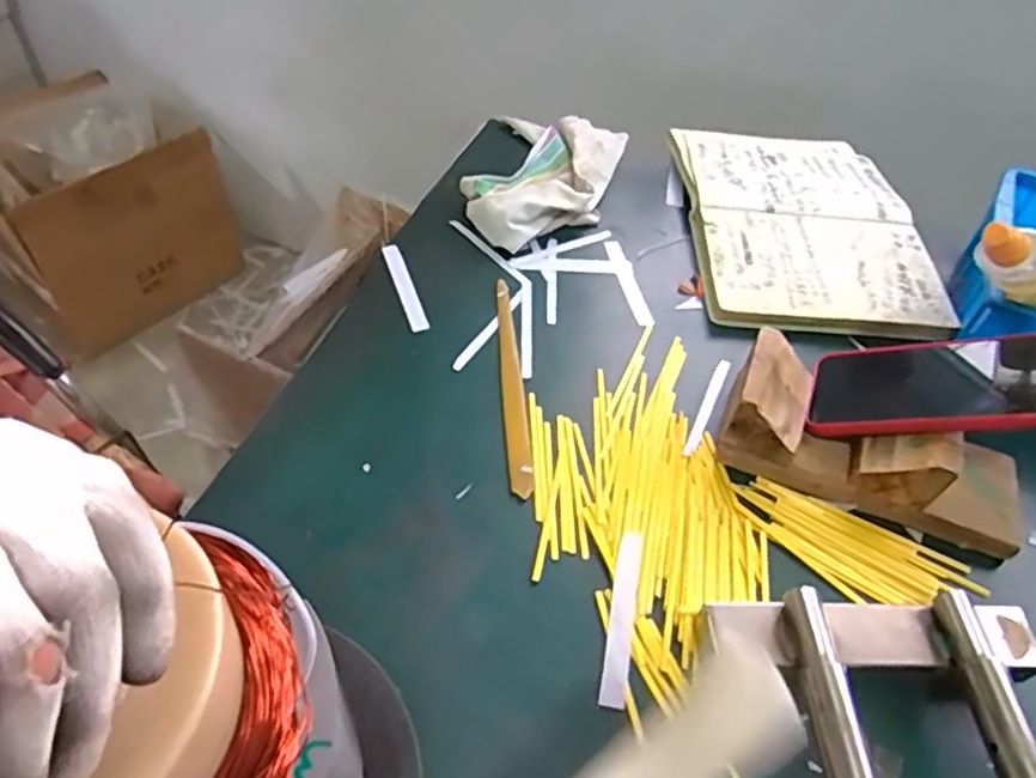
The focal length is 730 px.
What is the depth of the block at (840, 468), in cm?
51.2
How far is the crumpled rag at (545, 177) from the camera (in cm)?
73.0
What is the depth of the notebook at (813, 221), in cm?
70.5
